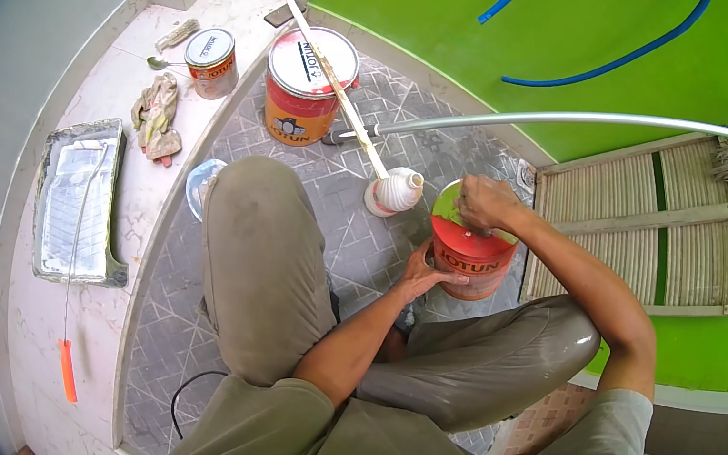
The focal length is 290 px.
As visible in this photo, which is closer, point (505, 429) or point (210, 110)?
point (210, 110)

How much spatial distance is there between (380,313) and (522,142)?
786 millimetres

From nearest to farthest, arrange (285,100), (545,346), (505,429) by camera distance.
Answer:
(545,346) → (285,100) → (505,429)

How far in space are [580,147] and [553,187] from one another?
7.14 inches

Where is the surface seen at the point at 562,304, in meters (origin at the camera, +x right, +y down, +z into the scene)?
(0.266, 0.108, 0.320)

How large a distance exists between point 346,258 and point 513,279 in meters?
0.559

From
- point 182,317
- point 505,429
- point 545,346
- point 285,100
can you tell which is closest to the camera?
point 545,346

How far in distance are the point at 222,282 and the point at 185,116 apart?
49.3 centimetres

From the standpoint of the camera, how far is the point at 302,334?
0.320 meters

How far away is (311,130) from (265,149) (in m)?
0.136

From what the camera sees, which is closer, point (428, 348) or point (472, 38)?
point (428, 348)

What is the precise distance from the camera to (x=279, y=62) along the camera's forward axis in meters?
0.451

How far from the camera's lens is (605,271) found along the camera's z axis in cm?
27.2

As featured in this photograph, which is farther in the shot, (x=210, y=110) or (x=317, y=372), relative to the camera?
(x=210, y=110)

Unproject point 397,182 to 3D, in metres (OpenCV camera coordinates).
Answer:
(0.066, -0.091, 0.582)

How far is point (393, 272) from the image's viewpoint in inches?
28.88

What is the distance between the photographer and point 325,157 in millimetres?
714

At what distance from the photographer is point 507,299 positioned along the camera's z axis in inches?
33.41

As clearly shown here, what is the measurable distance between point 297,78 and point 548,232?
0.468 metres

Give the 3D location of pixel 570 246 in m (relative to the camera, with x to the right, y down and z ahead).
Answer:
(0.261, 0.026, 0.305)

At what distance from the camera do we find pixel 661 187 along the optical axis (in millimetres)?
491

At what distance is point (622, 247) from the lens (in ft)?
1.901

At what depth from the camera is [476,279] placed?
1.733 ft
